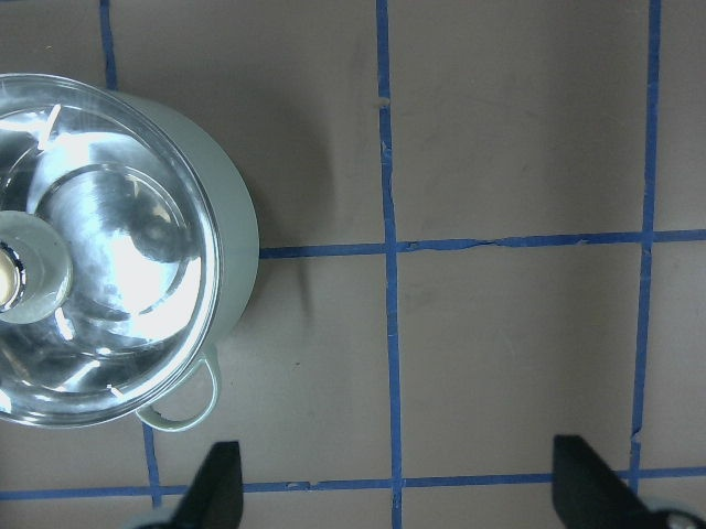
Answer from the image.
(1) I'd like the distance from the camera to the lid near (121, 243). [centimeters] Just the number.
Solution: 43.6
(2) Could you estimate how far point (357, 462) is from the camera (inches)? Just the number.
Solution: 20.0
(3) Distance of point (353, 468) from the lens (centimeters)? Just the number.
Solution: 51.0
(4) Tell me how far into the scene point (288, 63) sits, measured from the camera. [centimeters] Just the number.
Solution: 45.0
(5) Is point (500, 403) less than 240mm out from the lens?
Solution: no
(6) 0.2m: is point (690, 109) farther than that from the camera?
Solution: yes
